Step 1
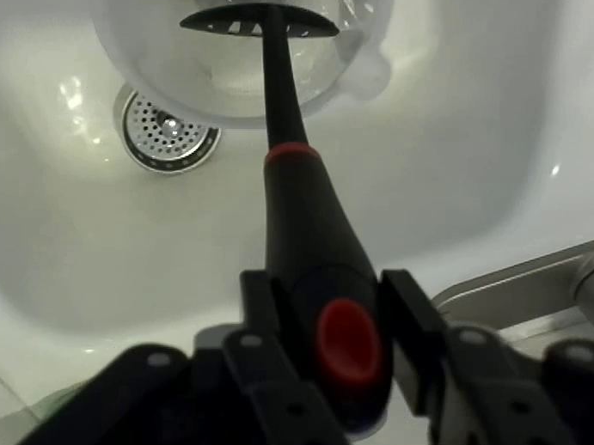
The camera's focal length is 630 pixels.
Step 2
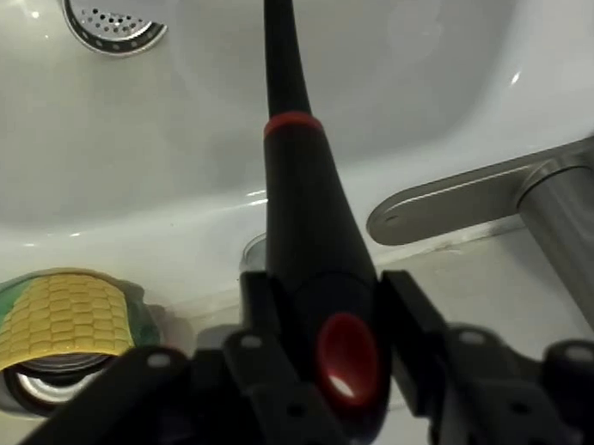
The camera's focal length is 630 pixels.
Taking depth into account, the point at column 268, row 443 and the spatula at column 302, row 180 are 11.1 centimetres apart.
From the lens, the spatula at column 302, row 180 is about 19.1 centimetres away.
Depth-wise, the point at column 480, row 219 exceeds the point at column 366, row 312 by 32.7 centimetres.
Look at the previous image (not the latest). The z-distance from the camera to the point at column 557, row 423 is 9.9 centimetres.
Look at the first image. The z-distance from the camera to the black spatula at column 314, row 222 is 17.8 centimetres.
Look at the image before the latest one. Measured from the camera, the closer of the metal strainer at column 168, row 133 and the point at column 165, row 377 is the point at column 165, row 377.
